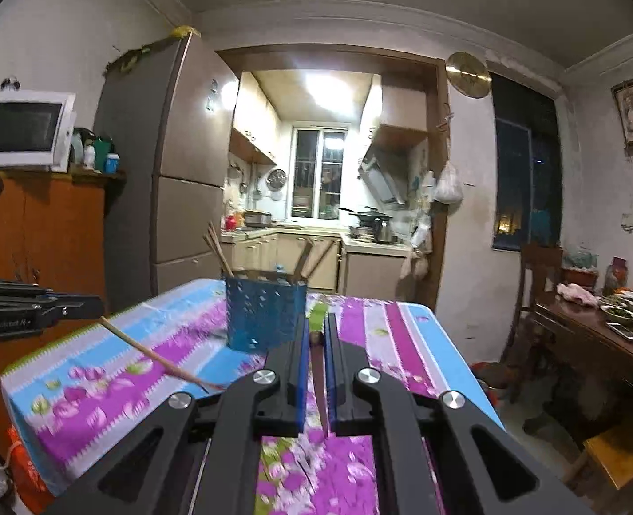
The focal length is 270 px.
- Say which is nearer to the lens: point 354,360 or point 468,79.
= point 354,360
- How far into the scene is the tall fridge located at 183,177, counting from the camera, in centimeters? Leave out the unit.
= 106.0
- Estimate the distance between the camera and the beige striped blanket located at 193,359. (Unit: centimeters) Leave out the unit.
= no beige striped blanket in view
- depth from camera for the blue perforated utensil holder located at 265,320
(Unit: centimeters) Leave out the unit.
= 45.2
